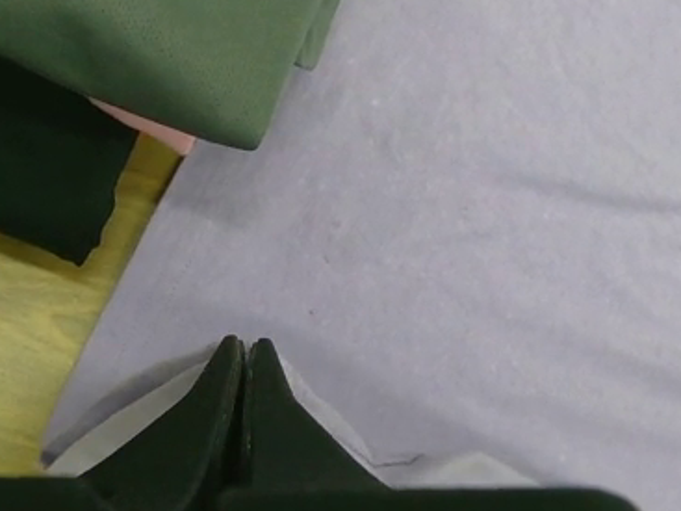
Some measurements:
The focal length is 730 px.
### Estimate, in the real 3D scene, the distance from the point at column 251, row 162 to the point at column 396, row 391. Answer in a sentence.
Measured point to point, the point at column 251, row 162 and the point at column 396, row 391 are 10.7cm apart.

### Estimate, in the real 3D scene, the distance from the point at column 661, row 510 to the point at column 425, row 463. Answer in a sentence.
Measured point to point, the point at column 661, row 510 and the point at column 425, row 463 are 11.5cm apart.

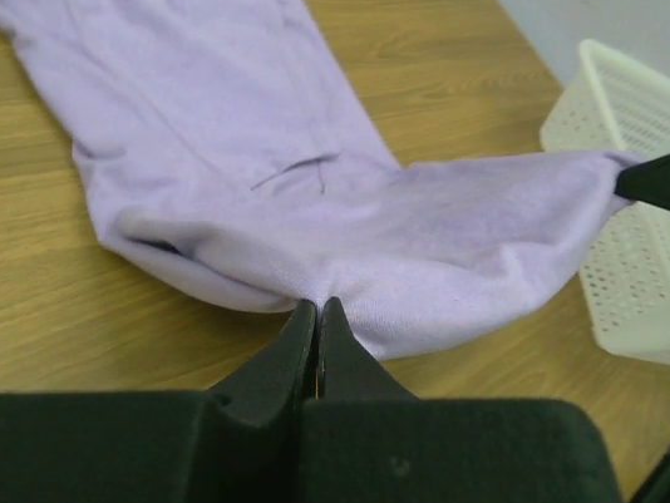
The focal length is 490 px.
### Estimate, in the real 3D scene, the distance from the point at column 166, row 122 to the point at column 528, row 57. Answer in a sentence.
Measured point to point, the point at column 166, row 122 and the point at column 528, row 57 are 53.4cm apart.

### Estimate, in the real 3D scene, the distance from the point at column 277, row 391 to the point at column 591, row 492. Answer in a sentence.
Measured point to point, the point at column 277, row 391 and the point at column 591, row 492 are 5.6cm apart.

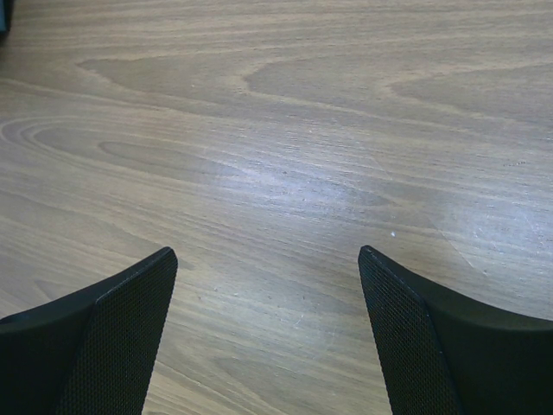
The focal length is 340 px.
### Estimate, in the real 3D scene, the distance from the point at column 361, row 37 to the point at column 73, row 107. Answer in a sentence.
Measured point to point, the point at column 361, row 37 and the point at column 73, row 107 are 27.6cm apart.

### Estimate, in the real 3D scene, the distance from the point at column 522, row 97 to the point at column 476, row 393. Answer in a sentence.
Measured point to point, the point at column 522, row 97 and the point at column 476, row 393 are 18.7cm apart.

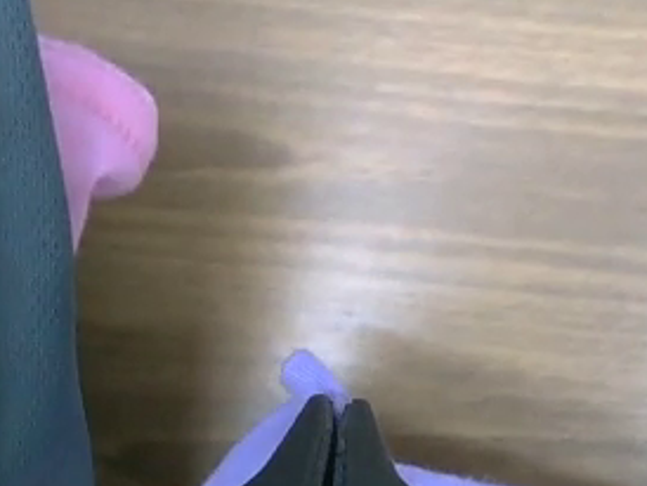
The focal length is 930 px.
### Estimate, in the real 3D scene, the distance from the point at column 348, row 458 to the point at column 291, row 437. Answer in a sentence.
Measured point to point, the point at column 348, row 458 and the point at column 291, row 437 are 1.3cm apart.

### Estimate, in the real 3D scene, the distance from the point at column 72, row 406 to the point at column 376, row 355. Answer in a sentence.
Measured point to point, the point at column 72, row 406 and the point at column 376, row 355 are 7.8cm apart.

